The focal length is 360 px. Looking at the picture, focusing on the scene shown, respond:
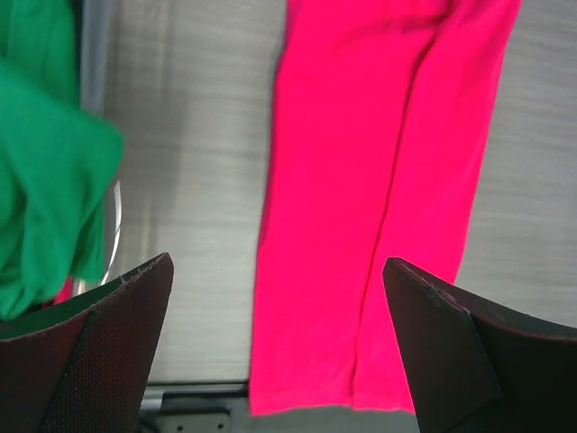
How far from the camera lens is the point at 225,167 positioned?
31.7cm

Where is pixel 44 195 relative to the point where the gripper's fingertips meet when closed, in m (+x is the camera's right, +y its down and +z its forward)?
(-0.126, -0.031, 0.036)

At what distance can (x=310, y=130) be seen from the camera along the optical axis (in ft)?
1.05

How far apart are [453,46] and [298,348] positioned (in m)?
0.33

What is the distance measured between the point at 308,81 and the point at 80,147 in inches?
7.71

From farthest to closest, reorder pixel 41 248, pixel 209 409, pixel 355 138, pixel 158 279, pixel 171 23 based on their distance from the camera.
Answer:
1. pixel 209 409
2. pixel 355 138
3. pixel 171 23
4. pixel 41 248
5. pixel 158 279

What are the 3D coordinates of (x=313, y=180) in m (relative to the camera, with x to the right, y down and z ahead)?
(0.022, -0.035, 0.332)

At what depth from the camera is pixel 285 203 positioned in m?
0.33

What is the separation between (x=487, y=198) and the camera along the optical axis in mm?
381

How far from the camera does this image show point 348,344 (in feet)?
1.24

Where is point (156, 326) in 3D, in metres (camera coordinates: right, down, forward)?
(-0.048, 0.039, 0.127)

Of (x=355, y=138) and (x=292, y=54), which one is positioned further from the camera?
(x=355, y=138)

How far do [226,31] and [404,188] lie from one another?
218 mm

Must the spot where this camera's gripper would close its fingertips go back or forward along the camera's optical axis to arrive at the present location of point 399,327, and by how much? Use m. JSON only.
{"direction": "back", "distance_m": 0.021}

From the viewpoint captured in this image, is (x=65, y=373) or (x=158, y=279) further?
(x=158, y=279)

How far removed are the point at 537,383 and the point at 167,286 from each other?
0.12 metres

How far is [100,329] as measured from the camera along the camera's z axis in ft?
0.29

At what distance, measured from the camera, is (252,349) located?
358 mm

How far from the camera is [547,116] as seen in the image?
14.77 inches

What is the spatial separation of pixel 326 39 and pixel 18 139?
0.24 metres

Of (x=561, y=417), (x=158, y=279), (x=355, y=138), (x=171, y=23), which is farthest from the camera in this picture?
(x=355, y=138)

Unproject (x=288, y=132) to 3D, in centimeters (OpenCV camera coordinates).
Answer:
(-0.1, -7.7, 31.8)

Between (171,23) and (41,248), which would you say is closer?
(41,248)

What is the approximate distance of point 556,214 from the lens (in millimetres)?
405

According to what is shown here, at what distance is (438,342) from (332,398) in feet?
1.09

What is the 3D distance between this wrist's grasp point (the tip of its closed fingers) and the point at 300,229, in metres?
0.19

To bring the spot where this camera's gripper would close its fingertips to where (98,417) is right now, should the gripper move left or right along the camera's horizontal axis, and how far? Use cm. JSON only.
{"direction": "left", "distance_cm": 4.4}
